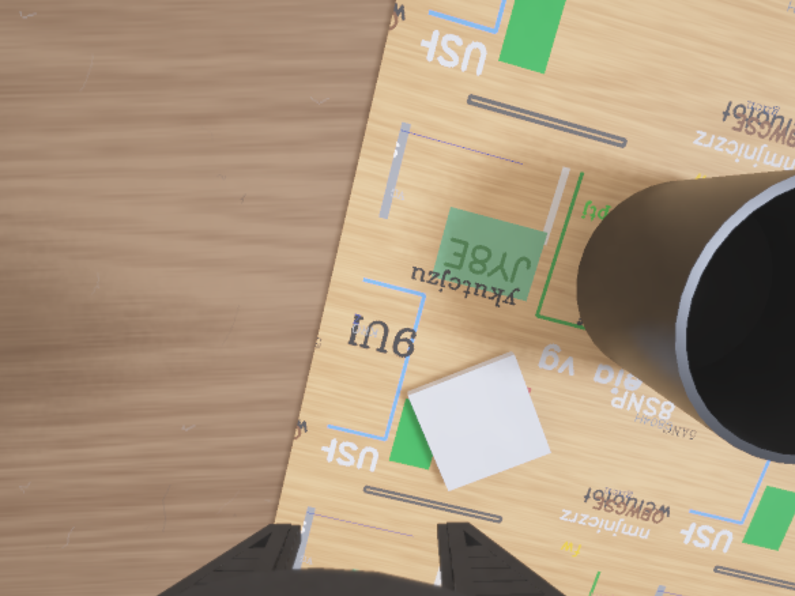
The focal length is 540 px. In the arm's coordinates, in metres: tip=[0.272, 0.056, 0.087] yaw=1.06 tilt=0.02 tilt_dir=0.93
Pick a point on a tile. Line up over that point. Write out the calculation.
Tile: at (479, 421)
Where the gripper would land: (382, 372)
Gap right in the image ≈ 0.043 m
Gap up in the image ≈ -0.022 m
Image right, in the arm's axes = (cos(yaw), sin(yaw)) = (cos(1.06), sin(1.06)) = (0.489, 0.872)
Image up, in the arm's axes = (-sin(yaw), cos(yaw)) = (-0.872, 0.489)
Move = gap right * image right + gap up * image up = 0.043 * (0.489, 0.872) + (-0.022) * (-0.872, 0.489) = (0.040, 0.027) m
New position = tip + move = (0.272, 0.056) + (0.040, 0.027) = (0.312, 0.083) m
Length of the move = sqrt(0.040^2 + 0.027^2) = 0.048 m
Already lined up (within 0.02 m)? 0.048 >= 0.02, so no
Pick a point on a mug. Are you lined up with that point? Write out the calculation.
Mug: at (738, 305)
Where the gripper would land: (382, 372)
Gap right in the image ≈ 0.157 m
Gap up in the image ≈ 0.029 m
Image right, in the arm's axes = (cos(yaw), sin(yaw)) = (cos(1.06), sin(1.06)) = (0.489, 0.872)
Image up, in the arm's axes = (-sin(yaw), cos(yaw)) = (-0.872, 0.489)
Move = gap right * image right + gap up * image up = 0.157 * (0.489, 0.872) + 0.029 * (-0.872, 0.489) = (0.051, 0.151) m
New position = tip + move = (0.272, 0.056) + (0.051, 0.151) = (0.323, 0.207) m
Length of the move = sqrt(0.051^2 + 0.151^2) = 0.159 m
Lined up (within 0.02 m)? 0.159 >= 0.02, so no
